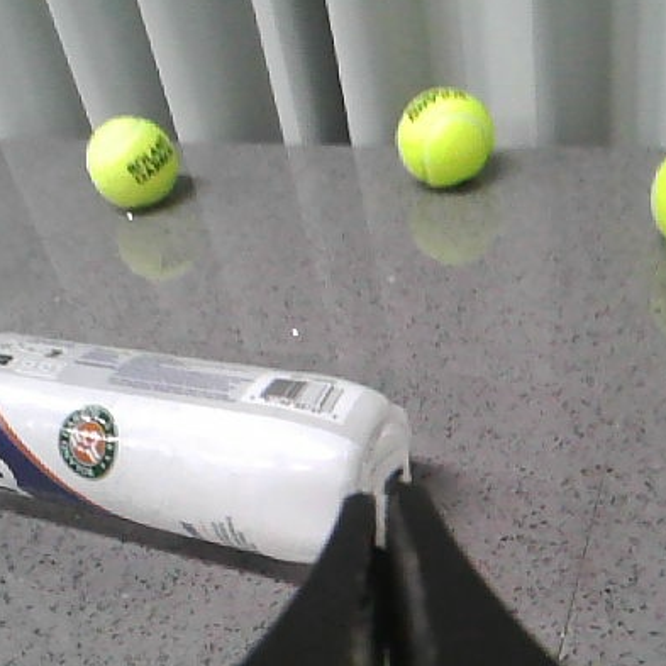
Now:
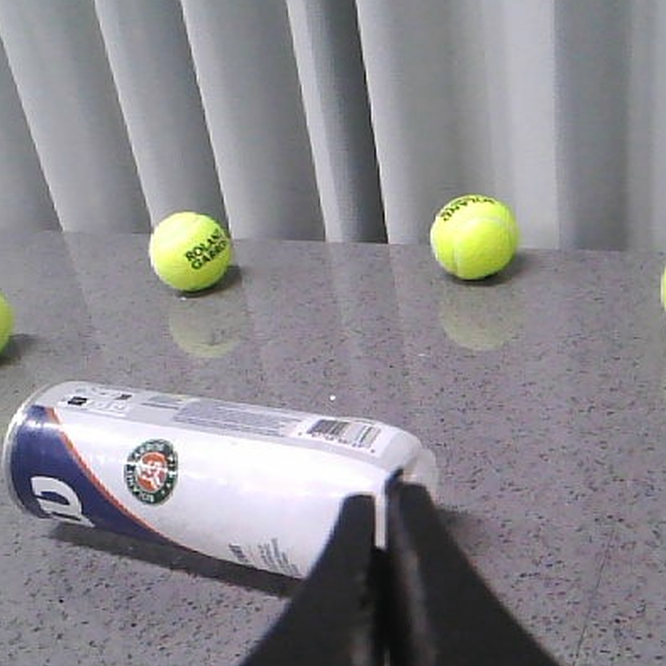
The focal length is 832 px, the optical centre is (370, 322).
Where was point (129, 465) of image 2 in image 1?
[63, 434]
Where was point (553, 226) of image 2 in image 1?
[530, 120]
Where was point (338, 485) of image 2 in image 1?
[298, 458]
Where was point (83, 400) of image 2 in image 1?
[9, 359]
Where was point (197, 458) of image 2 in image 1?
[137, 426]
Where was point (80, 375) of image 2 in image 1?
[18, 314]
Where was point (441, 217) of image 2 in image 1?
[408, 116]
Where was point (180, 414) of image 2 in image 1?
[117, 374]
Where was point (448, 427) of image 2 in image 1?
[421, 364]
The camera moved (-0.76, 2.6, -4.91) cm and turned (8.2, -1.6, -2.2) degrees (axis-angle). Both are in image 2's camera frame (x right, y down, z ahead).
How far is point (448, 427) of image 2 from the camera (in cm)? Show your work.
Match in image 1: (421, 364)
Lens distortion: small
Without the rotation = (421, 364) rotated by (-8.2, 1.6, 2.2) degrees = (442, 488)
Parallax in y = 488 - 427 = 61 px
Pixels from centre = 488 - 322 = 166 px
Depth = (focal length · move down - pixels from centre · move ahead) / parallax = (832 · 2.6 - 166 · (-4.91)) / 61 = (2163.2 - (-815.06)) / 61 = 2978.26 / 61 = 48.8 cm
